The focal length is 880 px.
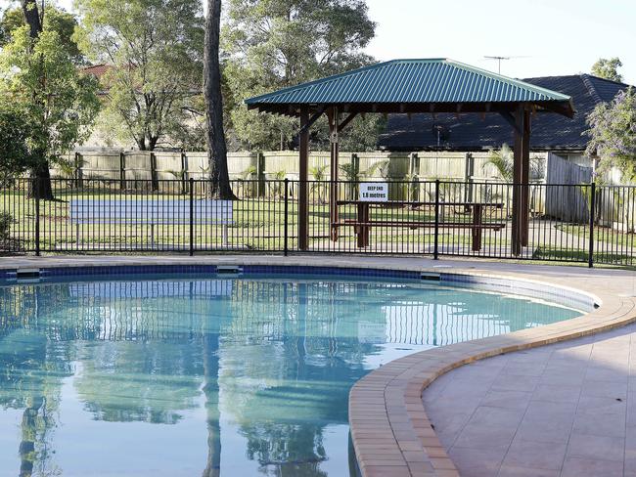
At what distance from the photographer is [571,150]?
29.2 meters

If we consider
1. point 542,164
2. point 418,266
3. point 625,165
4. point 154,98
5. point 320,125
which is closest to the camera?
point 418,266

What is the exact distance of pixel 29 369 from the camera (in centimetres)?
807

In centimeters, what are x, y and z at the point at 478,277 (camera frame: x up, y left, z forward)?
(-59, -245, 1338)

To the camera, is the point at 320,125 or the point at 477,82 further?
the point at 320,125

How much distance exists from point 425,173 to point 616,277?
1608cm

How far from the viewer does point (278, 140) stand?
35844 mm

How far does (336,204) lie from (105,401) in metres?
10.6

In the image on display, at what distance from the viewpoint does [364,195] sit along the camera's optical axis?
53.1 ft

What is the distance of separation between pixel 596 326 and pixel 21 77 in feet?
60.1

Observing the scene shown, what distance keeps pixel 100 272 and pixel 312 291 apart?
355 cm

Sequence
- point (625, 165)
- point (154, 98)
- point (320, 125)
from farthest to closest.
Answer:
point (154, 98) → point (320, 125) → point (625, 165)

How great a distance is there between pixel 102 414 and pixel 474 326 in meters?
5.18

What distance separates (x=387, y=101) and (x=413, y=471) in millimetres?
12339

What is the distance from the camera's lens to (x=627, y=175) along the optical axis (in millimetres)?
20906

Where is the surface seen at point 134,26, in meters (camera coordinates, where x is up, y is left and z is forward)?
(9.06, 7.84, 37.62)

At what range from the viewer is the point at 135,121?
38938 mm

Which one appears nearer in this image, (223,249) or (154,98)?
(223,249)

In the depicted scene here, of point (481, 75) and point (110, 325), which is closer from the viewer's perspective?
point (110, 325)

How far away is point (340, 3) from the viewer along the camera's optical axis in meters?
34.1

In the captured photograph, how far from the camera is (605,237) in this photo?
2064 centimetres

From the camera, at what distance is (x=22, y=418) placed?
253 inches

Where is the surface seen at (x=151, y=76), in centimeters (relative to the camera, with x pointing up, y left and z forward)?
(695, 716, 3778)
